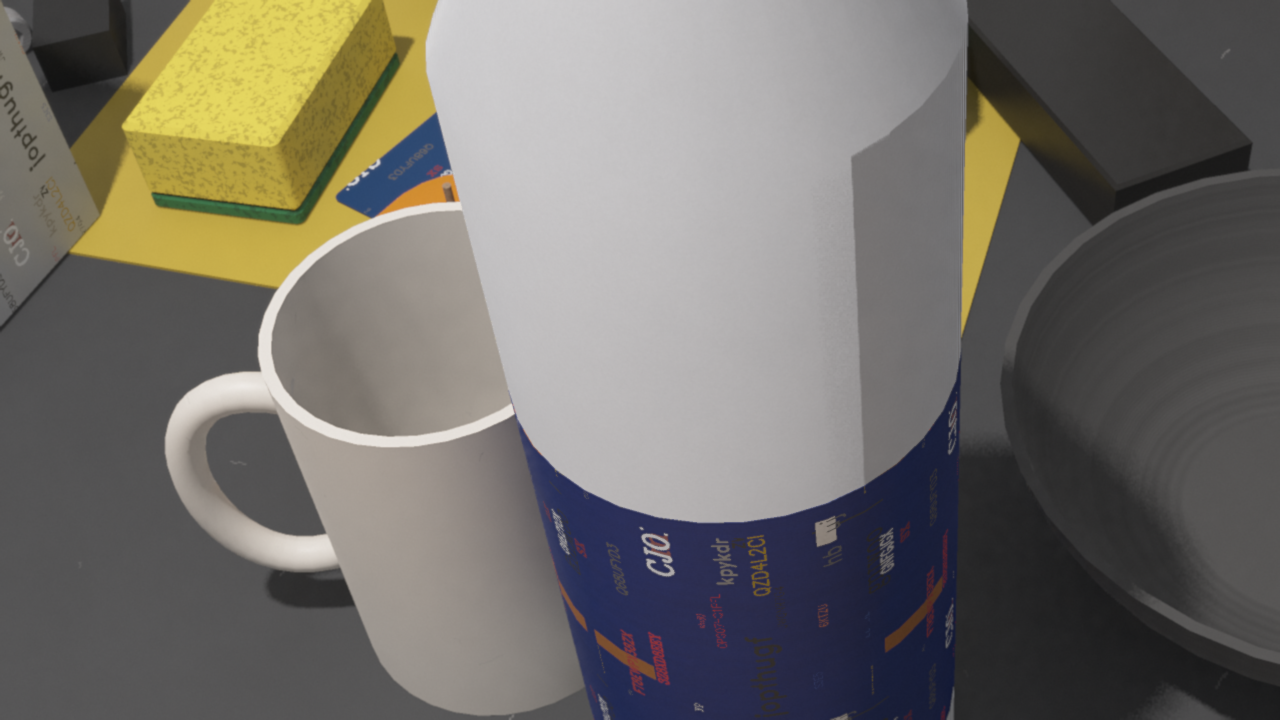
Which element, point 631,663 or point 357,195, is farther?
point 357,195

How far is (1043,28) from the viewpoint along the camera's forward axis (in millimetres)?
602

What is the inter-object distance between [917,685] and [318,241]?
31.0cm

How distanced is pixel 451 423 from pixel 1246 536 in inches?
8.72

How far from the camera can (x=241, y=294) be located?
598 millimetres

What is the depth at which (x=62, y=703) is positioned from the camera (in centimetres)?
49.2

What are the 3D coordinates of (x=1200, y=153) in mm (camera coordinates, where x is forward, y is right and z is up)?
(551, 175, 65)

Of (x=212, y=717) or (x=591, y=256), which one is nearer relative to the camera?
(x=591, y=256)

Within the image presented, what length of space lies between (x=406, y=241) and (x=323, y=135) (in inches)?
7.31

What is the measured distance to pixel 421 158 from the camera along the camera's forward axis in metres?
0.63

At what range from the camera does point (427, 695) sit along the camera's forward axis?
47.4cm

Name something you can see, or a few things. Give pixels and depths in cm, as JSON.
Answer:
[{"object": "sponge", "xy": [262, 105], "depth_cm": 60.4}]

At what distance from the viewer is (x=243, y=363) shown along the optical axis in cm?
57.6

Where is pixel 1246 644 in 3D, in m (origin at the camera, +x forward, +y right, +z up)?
(0.399, 0.137, -0.064)

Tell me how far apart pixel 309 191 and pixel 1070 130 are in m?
0.26

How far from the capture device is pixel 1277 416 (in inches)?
19.89

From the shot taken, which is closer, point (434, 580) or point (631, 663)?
point (631, 663)

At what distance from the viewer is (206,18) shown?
2.111ft
